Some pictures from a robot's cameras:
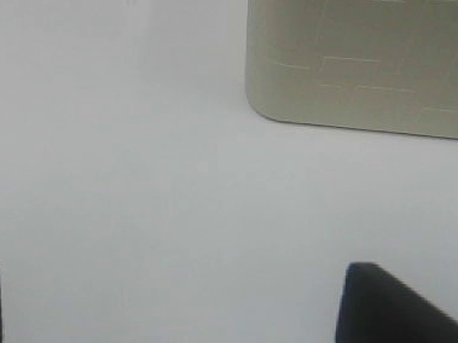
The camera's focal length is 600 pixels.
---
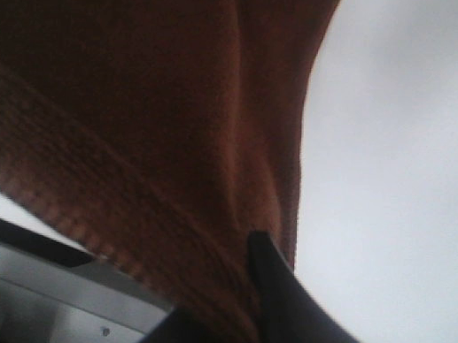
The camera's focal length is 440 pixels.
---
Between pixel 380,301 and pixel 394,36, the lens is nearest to pixel 394,36.
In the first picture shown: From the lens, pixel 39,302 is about 38.2 cm away.
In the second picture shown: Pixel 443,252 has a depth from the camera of 34.9 cm.
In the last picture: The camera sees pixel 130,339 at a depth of 58.0 cm.
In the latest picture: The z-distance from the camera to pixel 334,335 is 7.3 cm.
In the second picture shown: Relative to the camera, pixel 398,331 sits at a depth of 36.5 cm.
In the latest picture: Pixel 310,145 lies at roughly 32.6 cm from the camera.
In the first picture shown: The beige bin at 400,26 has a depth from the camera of 39.8 cm.
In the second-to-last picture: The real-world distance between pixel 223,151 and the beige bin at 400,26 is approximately 15.6 cm.
